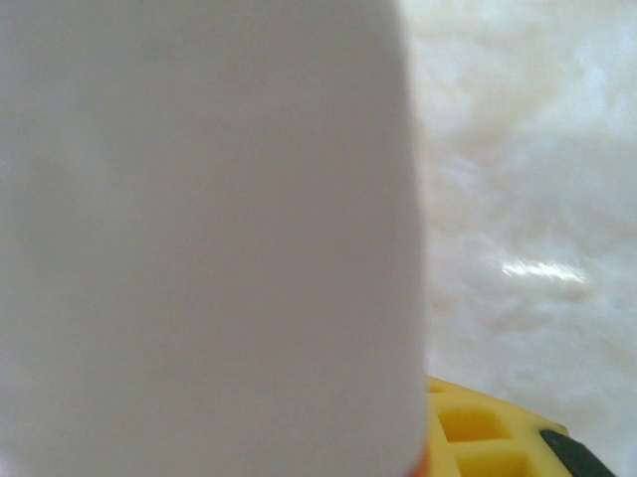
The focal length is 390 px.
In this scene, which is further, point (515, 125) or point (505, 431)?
point (515, 125)

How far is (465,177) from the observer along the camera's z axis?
0.675ft

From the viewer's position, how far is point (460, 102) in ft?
0.669

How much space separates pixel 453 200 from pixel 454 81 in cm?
6.2

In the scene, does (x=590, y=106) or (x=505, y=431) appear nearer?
(x=505, y=431)

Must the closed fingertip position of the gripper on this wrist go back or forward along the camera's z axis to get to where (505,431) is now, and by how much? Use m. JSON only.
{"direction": "back", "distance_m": 0.030}

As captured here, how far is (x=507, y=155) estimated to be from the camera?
0.654ft

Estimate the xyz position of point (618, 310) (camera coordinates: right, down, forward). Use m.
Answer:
(0.147, 0.033, 0.190)

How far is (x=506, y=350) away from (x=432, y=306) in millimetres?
44

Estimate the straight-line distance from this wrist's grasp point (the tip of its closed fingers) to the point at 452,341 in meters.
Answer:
0.141

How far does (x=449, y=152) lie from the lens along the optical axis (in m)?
0.207

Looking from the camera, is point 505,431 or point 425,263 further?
point 425,263

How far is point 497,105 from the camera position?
19.9 cm

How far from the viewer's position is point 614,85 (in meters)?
0.184

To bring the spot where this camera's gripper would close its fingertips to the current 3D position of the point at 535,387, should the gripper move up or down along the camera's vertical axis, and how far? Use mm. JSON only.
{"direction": "down", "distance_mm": 40}

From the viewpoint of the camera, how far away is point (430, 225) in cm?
21.2

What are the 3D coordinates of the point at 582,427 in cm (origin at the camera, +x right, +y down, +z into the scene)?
(13.4, 9.4, 19.7)

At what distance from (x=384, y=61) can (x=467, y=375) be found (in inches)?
6.98

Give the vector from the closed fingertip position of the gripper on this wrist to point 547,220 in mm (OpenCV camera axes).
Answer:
(115, -47, 103)

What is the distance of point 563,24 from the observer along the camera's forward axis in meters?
0.188

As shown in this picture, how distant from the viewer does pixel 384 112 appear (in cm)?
21.4

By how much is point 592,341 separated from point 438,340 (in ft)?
0.244

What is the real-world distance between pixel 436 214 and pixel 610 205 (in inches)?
3.21

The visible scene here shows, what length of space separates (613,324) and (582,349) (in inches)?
0.74

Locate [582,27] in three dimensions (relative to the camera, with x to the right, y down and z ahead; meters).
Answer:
(0.127, -0.104, 0.186)
